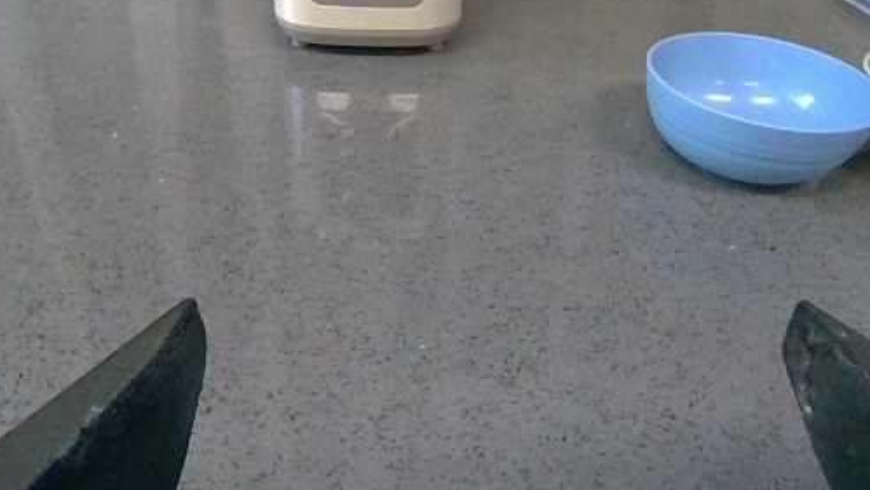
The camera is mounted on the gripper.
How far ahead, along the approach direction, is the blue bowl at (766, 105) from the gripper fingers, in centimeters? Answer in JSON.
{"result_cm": 35.7}
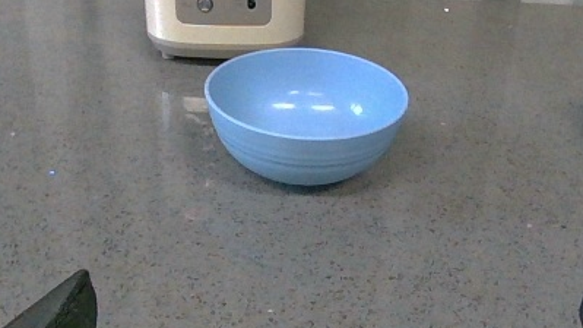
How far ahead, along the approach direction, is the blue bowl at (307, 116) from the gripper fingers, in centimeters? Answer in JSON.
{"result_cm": 32.8}
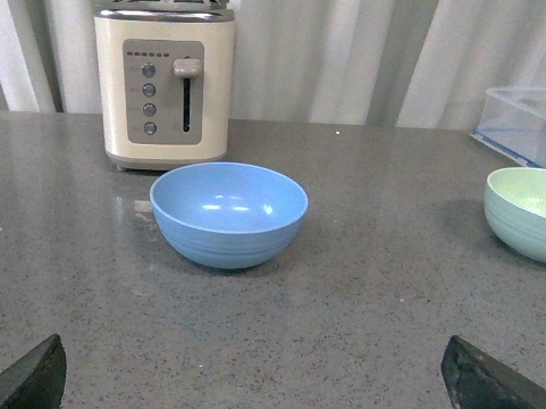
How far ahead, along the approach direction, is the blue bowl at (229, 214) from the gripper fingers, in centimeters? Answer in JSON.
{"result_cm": 32.9}
